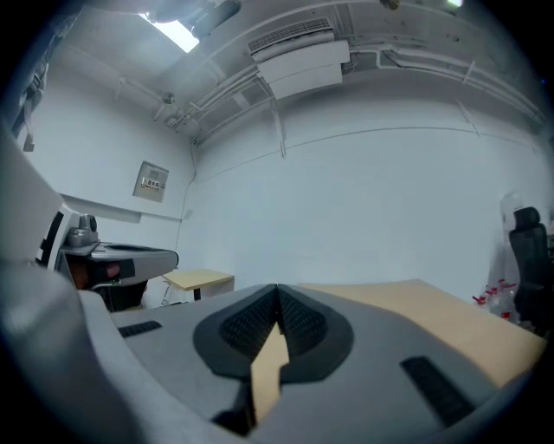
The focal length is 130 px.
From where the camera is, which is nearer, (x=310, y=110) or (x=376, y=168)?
(x=376, y=168)

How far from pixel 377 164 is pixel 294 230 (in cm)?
85.4

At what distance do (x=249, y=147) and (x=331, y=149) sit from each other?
3.004 ft

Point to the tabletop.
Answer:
(433, 313)

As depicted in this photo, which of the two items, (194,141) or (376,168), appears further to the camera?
(194,141)

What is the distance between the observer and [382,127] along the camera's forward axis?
2.685 feet

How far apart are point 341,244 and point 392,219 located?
1.357ft

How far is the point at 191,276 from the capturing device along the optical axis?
109.3cm

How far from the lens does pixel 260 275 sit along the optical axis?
3.711 feet

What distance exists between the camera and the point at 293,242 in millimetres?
1045

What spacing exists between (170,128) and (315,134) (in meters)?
2.12

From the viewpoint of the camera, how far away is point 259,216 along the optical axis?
3.983 ft

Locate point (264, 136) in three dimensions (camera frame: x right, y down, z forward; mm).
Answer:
(-160, -962, 1330)

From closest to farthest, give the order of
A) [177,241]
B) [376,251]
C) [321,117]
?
[376,251], [321,117], [177,241]

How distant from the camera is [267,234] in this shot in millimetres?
1151

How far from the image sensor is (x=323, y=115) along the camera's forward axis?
41.96 inches

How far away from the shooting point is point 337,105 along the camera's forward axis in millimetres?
1012

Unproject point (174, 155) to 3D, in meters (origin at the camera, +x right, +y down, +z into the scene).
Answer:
(-1.563, -0.986, 1.535)
